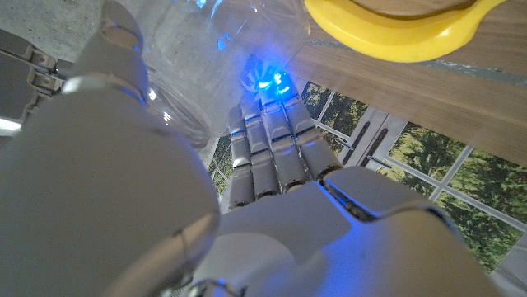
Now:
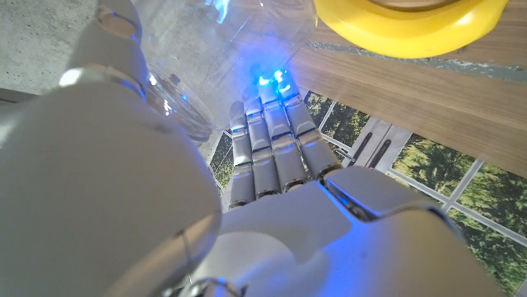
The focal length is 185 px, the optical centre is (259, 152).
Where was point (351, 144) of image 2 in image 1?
[349, 134]
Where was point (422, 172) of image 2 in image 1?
[416, 158]
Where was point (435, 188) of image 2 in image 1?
[428, 173]
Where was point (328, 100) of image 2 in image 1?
[327, 90]
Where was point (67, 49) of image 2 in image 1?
[68, 51]
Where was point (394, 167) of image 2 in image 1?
[390, 154]
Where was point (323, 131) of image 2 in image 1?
[322, 121]
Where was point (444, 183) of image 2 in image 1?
[436, 168]
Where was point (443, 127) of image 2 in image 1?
[435, 117]
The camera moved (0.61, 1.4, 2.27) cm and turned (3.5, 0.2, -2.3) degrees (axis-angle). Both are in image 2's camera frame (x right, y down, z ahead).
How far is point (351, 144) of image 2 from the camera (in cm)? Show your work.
Same point in image 1: (349, 134)
Lens distortion: small
With the camera's turn undone = (349, 134) rotated by (-3.5, -0.2, 2.3) degrees = (348, 149)
Parallax in y = 149 - 144 = 5 px, too small to triangulate
Depth by eye ≈ 50.3 cm
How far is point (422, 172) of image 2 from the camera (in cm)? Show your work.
Same point in image 1: (416, 158)
Lens distortion: small
With the camera's turn undone = (416, 158) rotated by (-3.5, -0.2, 2.3) degrees = (415, 176)
Parallax in x = 415 - 422 = -7 px, too small to triangulate
Depth by eye ≈ 39.2 cm
